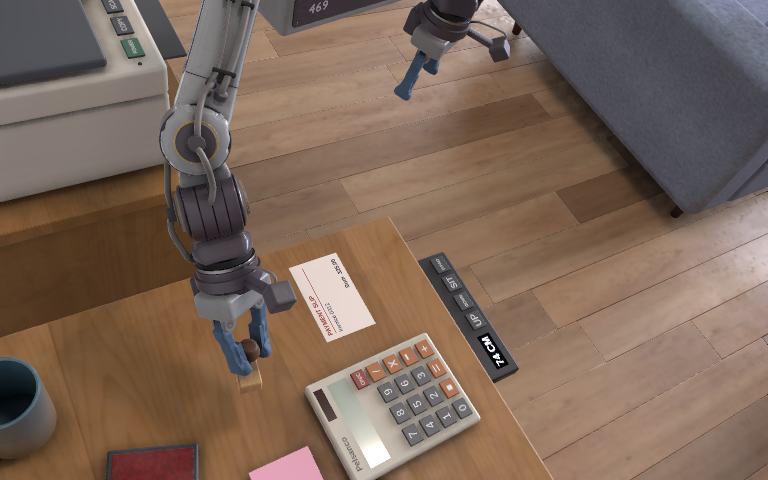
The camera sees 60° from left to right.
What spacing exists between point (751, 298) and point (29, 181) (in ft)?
6.78

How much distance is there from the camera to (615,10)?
2077 millimetres

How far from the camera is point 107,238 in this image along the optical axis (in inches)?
39.04

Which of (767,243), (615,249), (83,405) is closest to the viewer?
(83,405)

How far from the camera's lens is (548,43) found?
7.810 feet

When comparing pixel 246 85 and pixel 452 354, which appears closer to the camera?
pixel 452 354

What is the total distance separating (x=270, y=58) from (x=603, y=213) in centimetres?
124.0

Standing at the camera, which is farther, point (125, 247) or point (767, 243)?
point (767, 243)

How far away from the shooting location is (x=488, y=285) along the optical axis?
1.94m

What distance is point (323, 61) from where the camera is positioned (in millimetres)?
2348

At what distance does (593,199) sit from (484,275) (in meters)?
0.55

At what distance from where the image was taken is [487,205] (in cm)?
211.5

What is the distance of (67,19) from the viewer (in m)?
0.83

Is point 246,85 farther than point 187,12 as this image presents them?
No

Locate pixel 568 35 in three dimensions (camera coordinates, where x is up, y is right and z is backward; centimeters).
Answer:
(70.0, 63.2, -228.8)

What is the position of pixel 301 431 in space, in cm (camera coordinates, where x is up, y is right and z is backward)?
(-23.7, -10.2, -82.6)

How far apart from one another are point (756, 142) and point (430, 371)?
1401 mm

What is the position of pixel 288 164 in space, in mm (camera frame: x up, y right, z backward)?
(231, -292, -2043)

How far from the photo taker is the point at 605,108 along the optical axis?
88.16 inches

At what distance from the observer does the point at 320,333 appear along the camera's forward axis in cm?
90.8

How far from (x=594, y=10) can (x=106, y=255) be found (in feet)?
5.78

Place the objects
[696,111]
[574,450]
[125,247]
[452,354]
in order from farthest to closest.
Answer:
1. [696,111]
2. [574,450]
3. [125,247]
4. [452,354]

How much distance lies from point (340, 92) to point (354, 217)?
53.0 cm
